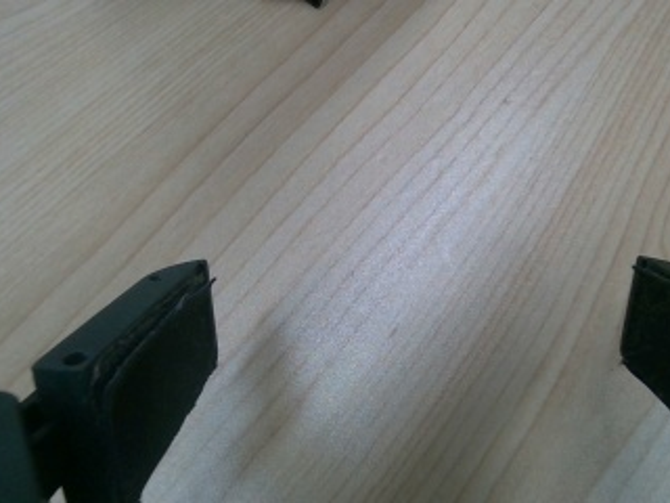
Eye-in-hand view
Of the spot at (197,172) and the spot at (488,399), which lies nearer to the camera? Format: JSON

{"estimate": "spot at (488,399)"}

What's the camera depth reading for the spot at (572,390)? Report lengths in centimetres. Format: JSON

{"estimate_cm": 11.0}

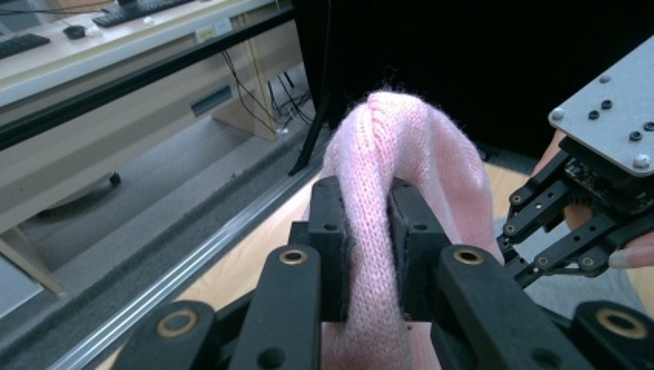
Of the spot at (261,47) and the spot at (520,262), which lies nearer to the camera? Format: JSON

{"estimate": "spot at (520,262)"}

What's the camera depth reading for the spot at (199,262)? Report lengths in centimetres. Format: JSON

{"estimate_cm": 128.3}

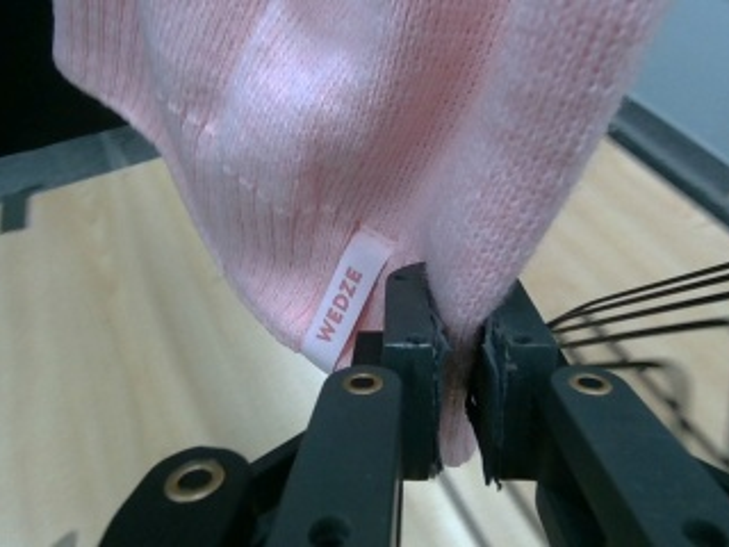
Of the spot at (74,231) and the spot at (23,51), which lies nearer to the camera? Format: JSON

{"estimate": "spot at (74,231)"}

What's the camera depth reading for the spot at (158,438)? Report lengths in centimetres. Format: JSON

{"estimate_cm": 31.4}

